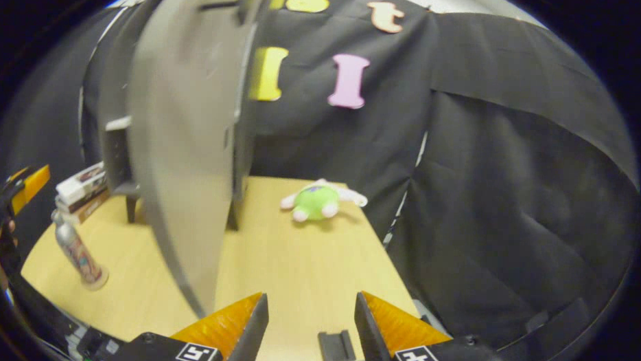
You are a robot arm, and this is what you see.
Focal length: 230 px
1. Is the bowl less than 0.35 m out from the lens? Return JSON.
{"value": null}
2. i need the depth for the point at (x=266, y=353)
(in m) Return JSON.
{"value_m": 0.213}
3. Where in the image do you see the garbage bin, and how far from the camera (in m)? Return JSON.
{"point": null, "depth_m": null}
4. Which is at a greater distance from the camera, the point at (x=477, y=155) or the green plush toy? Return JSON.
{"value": "point at (x=477, y=155)"}
